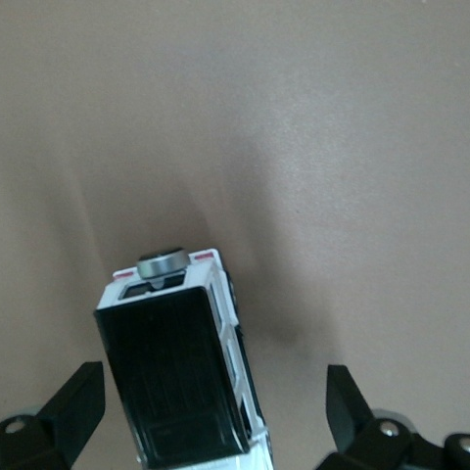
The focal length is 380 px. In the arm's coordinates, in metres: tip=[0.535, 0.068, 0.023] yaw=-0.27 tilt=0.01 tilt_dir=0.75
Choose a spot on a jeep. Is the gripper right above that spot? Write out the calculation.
Jeep: pixel (183, 377)
Spot straight below the gripper: (219, 374)
Gap right in the image ~ -0.011 m
Gap up in the image ~ 0.014 m
Image right, in the arm's axes = (cos(yaw), sin(yaw)) = (cos(-0.27), sin(-0.27)) = (0.964, -0.267)
Image up, in the arm's axes = (-sin(yaw), cos(yaw)) = (0.267, 0.964)
Move = gap right * image right + gap up * image up = -0.011 * (0.964, -0.267) + 0.014 * (0.267, 0.964) = (-0.007, 0.016) m
Goal = tip + move = (0.535, 0.068) + (-0.007, 0.016) = (0.528, 0.084) m
Length of the move = sqrt((-0.007)**2 + 0.016**2) = 0.017 m
Lined up (within 0.02 m)? 0.017 < 0.02, so yes
